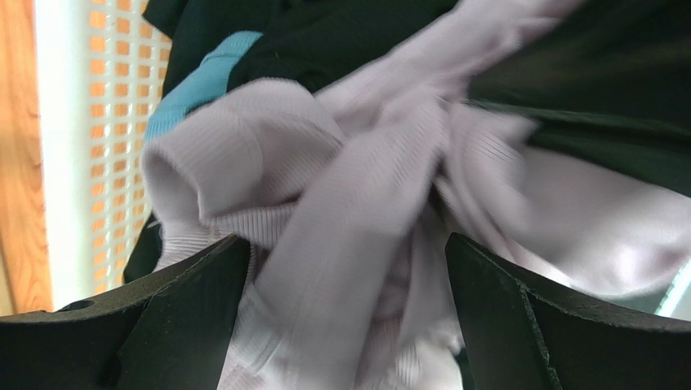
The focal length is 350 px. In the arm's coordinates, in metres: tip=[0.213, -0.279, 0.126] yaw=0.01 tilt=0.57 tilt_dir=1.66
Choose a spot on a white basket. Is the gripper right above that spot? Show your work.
White basket: at (101, 50)
Going straight down, the gripper lands at: (348, 241)
Offset right in the picture ≈ -0.122 m
Offset up in the picture ≈ 0.078 m
Picture right, in the arm's axes = (cos(yaw), sin(yaw)) = (cos(0.01), sin(0.01)) = (1.000, 0.010)
Picture up, in the arm's axes = (-sin(yaw), cos(yaw)) = (-0.010, 1.000)
Move = offset right · picture right + offset up · picture up = -0.122 · (1.000, 0.010) + 0.078 · (-0.010, 1.000) = (-0.123, 0.077) m
Target = tip + move = (0.213, -0.279) + (-0.123, 0.077) = (0.090, -0.202) m
Length of the move = √((-0.123)² + 0.077²) = 0.145 m
Lined up (within 0.02 m)? 0.145 ≥ 0.02, so no
